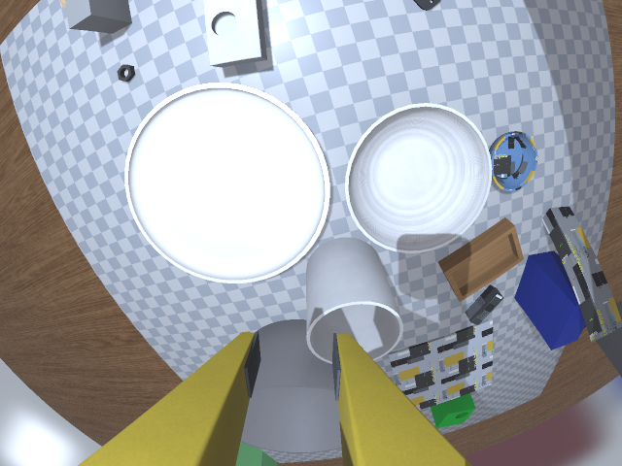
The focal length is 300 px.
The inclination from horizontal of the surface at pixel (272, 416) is 77 deg.
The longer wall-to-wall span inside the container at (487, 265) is 9.0 cm.
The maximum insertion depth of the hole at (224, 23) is 1.0 cm.
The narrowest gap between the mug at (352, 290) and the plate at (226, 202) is 1.3 cm.
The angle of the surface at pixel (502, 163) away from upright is 90 deg.
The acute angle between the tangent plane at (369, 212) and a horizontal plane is 47 deg.
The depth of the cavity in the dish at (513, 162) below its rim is 1.8 cm.
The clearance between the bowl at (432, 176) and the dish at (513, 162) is 1.4 cm.
